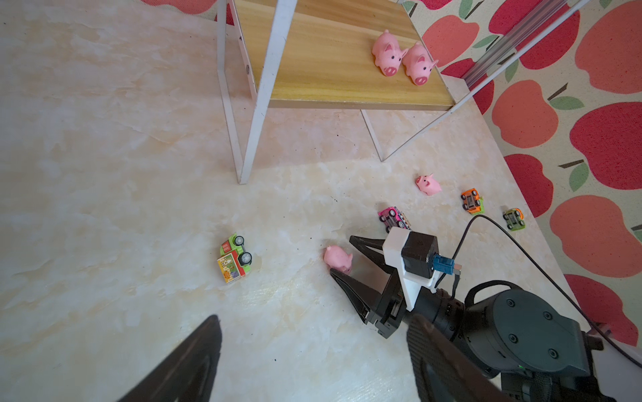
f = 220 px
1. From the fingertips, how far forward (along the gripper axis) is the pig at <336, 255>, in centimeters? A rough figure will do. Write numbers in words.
twenty centimetres
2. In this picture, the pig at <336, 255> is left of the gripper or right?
right
